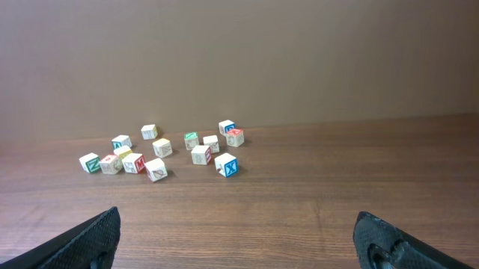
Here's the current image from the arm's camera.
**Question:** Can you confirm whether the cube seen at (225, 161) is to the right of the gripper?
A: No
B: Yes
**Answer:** A: No

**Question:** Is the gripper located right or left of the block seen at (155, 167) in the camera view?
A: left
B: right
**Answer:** B: right

